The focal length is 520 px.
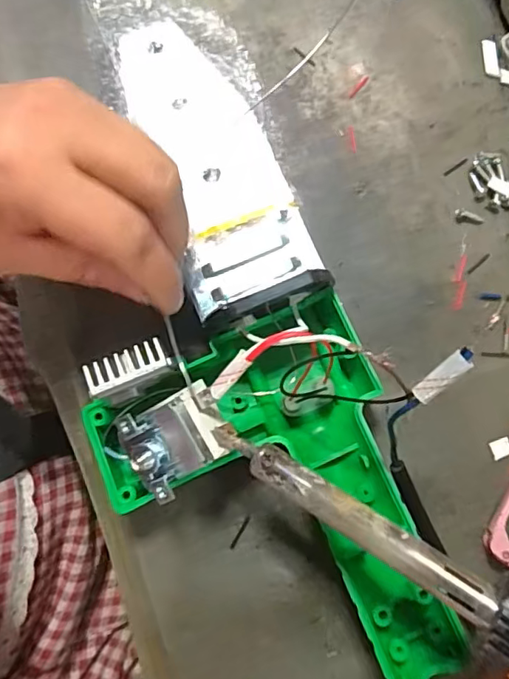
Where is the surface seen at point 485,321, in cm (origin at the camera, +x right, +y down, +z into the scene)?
(11.2, -1.2, 24.7)

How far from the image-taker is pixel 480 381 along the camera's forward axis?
246mm

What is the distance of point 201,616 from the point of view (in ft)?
0.787

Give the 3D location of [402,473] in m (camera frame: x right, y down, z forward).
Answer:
(0.060, 0.051, 0.213)

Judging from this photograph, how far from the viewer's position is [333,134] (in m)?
0.256

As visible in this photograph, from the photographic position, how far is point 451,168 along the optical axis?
0.833ft

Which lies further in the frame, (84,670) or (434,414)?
(84,670)

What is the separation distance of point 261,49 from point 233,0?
0.033 meters

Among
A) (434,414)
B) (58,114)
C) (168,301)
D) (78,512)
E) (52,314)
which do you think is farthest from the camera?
(78,512)

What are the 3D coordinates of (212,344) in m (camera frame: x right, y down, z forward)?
(-0.017, -0.001, 0.226)

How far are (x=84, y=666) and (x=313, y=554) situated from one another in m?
0.193

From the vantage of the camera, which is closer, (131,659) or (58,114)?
(58,114)

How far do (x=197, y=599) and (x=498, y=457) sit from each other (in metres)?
0.147

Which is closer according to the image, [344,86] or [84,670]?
[344,86]

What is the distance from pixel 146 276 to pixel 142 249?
0.043ft

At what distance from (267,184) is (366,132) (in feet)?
0.234

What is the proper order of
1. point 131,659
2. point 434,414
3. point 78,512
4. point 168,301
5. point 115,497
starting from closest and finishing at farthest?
point 168,301 → point 115,497 → point 434,414 → point 78,512 → point 131,659

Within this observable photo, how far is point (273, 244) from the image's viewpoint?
22.2 centimetres

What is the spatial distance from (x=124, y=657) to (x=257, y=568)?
0.164 meters

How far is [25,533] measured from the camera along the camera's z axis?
0.286m

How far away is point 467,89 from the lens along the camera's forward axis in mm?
258

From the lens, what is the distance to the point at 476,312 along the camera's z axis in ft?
0.811

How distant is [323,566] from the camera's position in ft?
0.775
